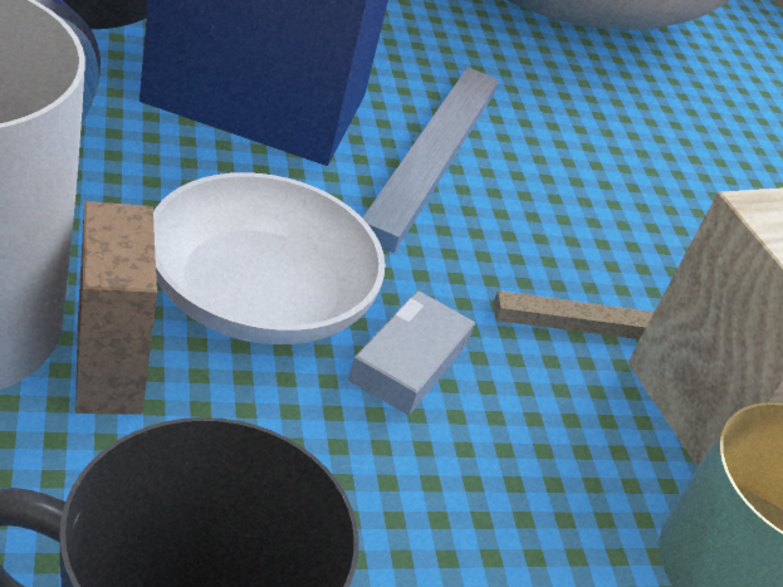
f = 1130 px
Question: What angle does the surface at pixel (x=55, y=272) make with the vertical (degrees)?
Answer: 2

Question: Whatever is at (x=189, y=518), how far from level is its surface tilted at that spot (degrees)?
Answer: 85

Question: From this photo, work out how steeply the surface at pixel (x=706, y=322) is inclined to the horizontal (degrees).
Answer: 90

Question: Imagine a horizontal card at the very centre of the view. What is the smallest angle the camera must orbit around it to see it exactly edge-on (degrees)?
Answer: 40

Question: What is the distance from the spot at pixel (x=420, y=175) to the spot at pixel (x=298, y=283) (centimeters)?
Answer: 11

